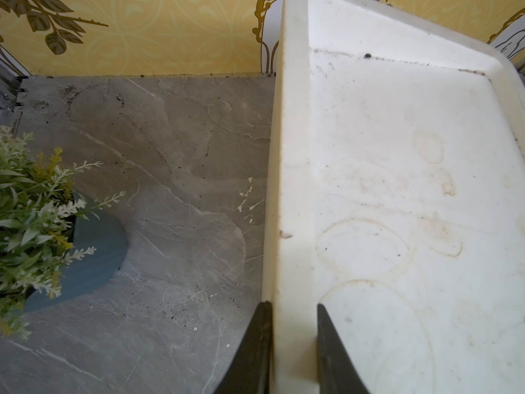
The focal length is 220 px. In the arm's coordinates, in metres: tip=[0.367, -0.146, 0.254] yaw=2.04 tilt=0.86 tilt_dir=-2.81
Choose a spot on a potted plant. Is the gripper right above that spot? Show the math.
Potted plant: pixel (35, 234)
Spot straight below the gripper: (286, 316)
Gap right in the picture ~ -0.182 m
Gap up in the picture ~ 0.048 m
Picture right, in the arm's axes = (cos(yaw), sin(yaw)) = (cos(2.04), sin(2.04)) = (-0.452, 0.892)
Picture up, in the arm's axes = (-sin(yaw), cos(yaw)) = (-0.892, -0.452)
Move = gap right * picture right + gap up * picture up = -0.182 * (-0.452, 0.892) + 0.048 * (-0.892, -0.452) = (0.039, -0.184) m
New position = tip + move = (0.367, -0.146) + (0.039, -0.184) = (0.406, -0.330) m
Distance to move = sqrt(0.039**2 + (-0.184)**2) = 0.188 m
Lined up (within 0.02 m)? 0.188 >= 0.02, so no
